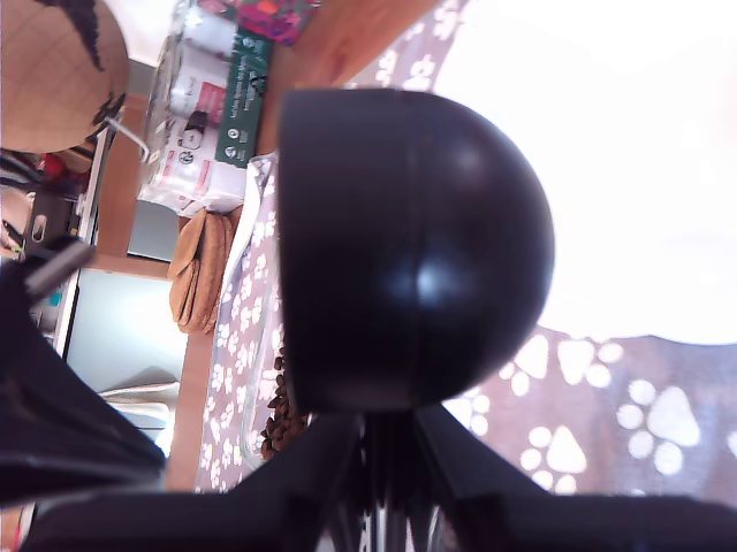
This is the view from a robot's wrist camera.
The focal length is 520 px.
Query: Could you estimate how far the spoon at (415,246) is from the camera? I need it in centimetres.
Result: about 6 centimetres
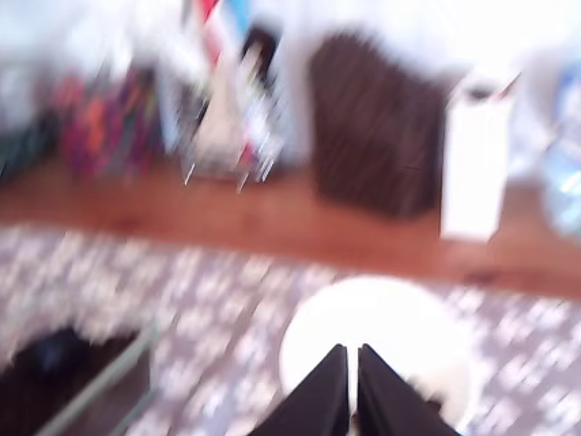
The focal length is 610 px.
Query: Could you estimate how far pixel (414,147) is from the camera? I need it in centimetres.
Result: about 60 centimetres
